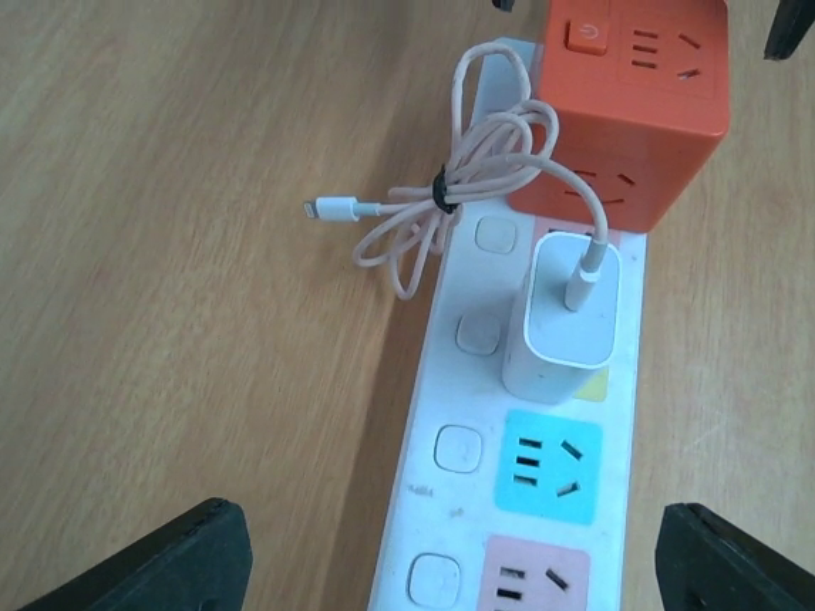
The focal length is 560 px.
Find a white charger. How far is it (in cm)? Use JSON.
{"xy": [562, 334], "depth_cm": 15.8}
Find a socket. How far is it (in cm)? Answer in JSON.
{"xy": [462, 569], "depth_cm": 17.4}
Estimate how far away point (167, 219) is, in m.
0.241
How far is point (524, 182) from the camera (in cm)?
16.8
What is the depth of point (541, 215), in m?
0.218
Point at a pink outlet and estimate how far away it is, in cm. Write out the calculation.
Position in the image: (534, 600)
Opposite edges: (480, 592), (585, 610)
Span in pixels = √((585 - 480)² + (610 - 592)²) = 107 px
Physical span ≈ 3.3 cm
Distance from the camera = focal length × physical span / span in pixels = 560 × 3.3 / 107 = 17.3 cm
